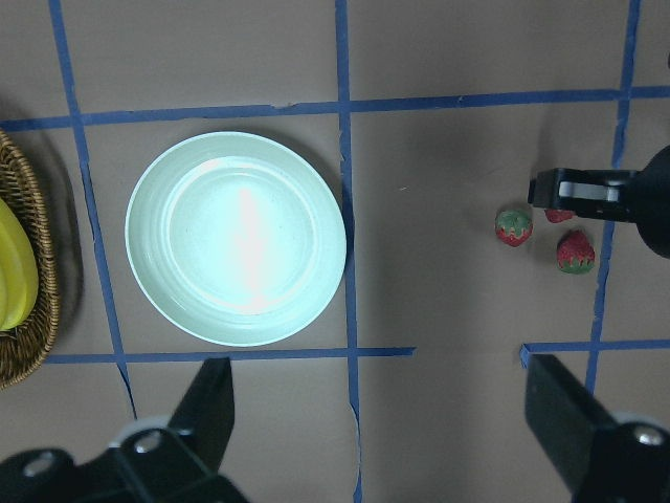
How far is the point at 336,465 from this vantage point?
1.752 feet

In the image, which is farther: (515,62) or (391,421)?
(391,421)

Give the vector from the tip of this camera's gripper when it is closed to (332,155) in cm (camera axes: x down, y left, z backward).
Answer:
(-12.2, 2.1, -27.8)

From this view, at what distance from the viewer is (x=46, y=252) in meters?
0.435

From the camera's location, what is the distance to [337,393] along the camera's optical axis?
50.7cm

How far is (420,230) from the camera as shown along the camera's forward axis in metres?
0.454

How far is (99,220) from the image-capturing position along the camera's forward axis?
0.461 m

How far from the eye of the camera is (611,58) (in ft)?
1.334

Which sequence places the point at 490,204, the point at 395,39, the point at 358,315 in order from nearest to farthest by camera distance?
the point at 395,39
the point at 490,204
the point at 358,315

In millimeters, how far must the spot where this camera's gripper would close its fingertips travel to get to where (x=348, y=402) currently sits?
372

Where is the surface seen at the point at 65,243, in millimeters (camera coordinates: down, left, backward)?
(-6, 267, -469)

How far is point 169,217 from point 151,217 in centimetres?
1.5

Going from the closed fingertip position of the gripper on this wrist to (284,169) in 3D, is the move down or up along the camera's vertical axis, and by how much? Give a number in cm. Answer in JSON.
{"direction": "up", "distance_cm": 10.9}

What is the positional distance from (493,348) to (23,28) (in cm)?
51.5

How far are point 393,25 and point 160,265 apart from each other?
29.7cm

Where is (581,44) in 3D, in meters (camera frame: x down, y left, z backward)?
(-0.170, -0.197, -0.404)

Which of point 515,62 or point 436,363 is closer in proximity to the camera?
point 515,62

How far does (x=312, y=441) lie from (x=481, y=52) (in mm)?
416

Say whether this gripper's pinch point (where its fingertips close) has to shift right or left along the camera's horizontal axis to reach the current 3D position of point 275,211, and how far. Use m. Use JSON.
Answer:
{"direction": "left", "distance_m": 0.073}

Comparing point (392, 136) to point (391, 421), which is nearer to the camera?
point (392, 136)

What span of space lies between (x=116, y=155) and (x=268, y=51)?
0.166 metres

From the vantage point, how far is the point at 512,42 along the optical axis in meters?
0.405

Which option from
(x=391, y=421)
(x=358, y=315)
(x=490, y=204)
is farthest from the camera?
(x=391, y=421)

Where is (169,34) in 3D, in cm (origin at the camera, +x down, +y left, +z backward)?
(-18.2, 14.7, -41.2)

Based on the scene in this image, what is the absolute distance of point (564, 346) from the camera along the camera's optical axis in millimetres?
484

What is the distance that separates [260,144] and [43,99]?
19.8cm

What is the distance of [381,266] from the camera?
0.466m
